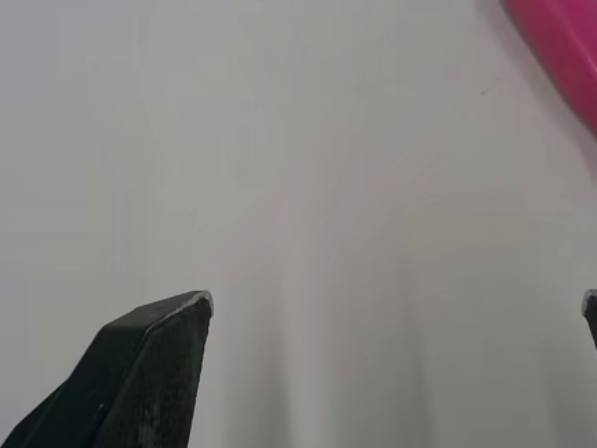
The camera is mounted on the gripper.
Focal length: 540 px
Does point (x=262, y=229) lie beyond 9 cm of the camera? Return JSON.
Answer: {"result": true}
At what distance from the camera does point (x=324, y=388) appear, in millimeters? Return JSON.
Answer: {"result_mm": 144}
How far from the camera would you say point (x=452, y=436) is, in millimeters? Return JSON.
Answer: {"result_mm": 135}
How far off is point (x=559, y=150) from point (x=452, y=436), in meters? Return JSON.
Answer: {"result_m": 0.096}
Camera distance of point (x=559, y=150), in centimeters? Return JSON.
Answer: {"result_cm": 16.7}
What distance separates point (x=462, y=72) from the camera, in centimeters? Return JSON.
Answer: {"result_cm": 18.2}
